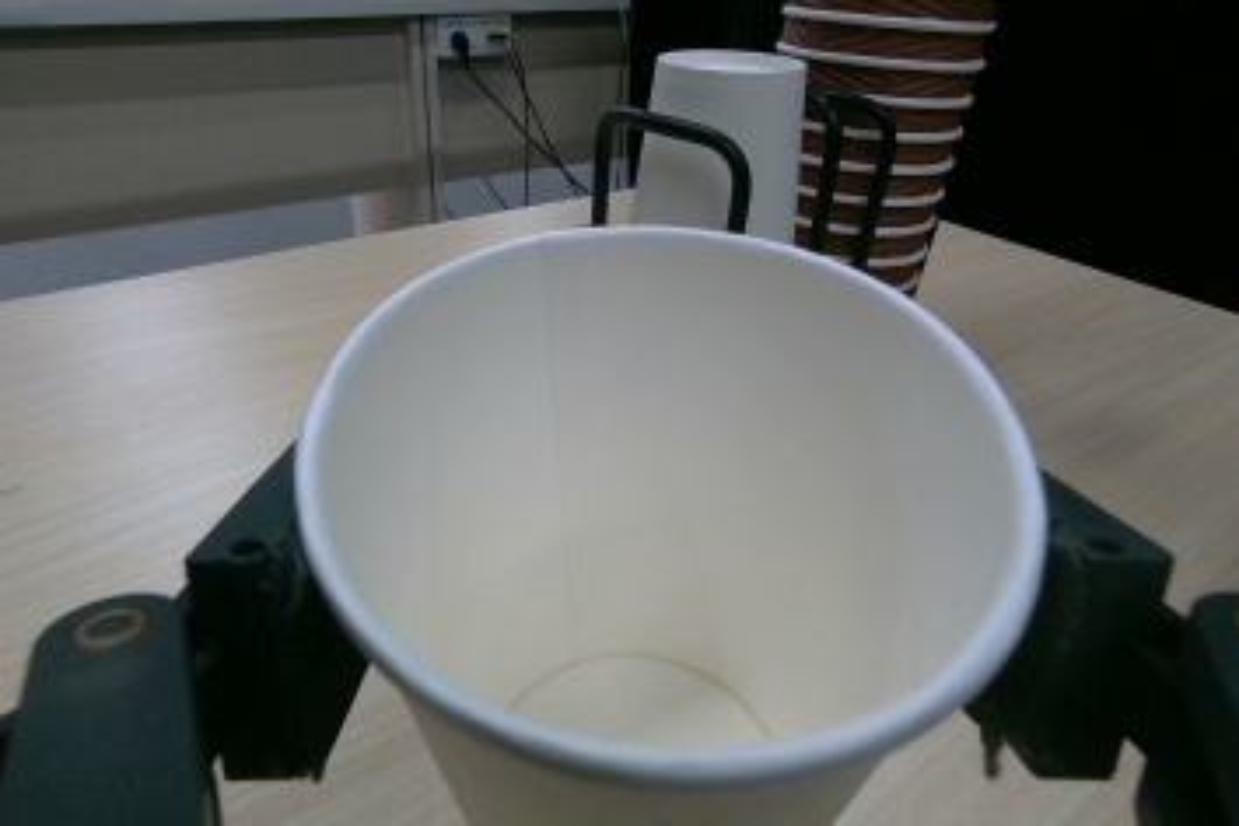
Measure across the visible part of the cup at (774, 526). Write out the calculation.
Physical size ≈ 6.5 cm
Endpoints: (302, 526), (1044, 526)
Size in pixels = 1044 - 302 = 742 px
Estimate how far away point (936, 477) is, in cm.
8.3
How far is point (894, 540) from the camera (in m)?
0.09
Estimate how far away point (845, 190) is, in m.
0.33
